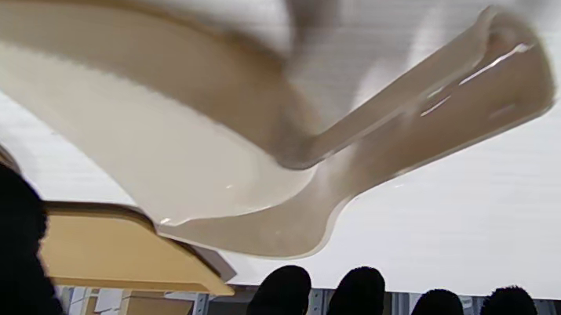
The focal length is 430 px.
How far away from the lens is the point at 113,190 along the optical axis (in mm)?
370

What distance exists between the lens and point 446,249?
37.8 cm

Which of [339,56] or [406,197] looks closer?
[339,56]

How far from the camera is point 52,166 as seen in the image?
1.141 ft

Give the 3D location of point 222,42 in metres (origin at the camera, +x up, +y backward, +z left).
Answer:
(0.050, -0.199, 0.024)

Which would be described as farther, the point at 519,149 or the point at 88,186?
the point at 88,186

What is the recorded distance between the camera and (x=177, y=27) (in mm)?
196

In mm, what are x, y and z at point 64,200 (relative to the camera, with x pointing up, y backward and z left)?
(-39, -407, 186)

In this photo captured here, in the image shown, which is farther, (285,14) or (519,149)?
(519,149)

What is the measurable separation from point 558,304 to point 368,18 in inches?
25.31

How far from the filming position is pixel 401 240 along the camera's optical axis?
0.37 meters

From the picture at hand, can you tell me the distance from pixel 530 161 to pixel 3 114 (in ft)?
1.05

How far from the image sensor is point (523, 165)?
0.24 meters

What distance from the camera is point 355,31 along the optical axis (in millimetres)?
178

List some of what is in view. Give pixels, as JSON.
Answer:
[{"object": "dustpan", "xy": [191, 130]}]

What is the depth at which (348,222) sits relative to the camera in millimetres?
355

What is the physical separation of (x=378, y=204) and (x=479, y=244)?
0.12 m

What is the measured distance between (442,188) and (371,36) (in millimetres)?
144
